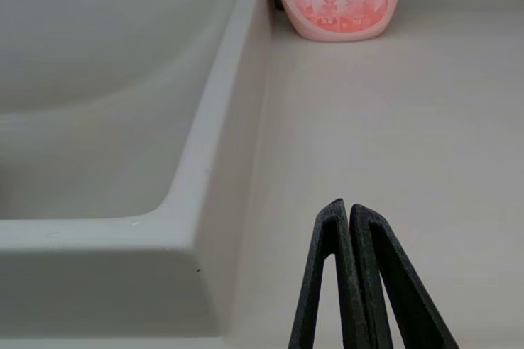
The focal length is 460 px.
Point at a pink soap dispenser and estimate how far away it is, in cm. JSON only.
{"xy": [340, 10], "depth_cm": 38.3}
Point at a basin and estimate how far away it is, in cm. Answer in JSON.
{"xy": [94, 79], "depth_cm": 41.7}
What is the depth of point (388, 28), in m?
0.413
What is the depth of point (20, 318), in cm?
18.6
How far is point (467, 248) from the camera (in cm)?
23.8
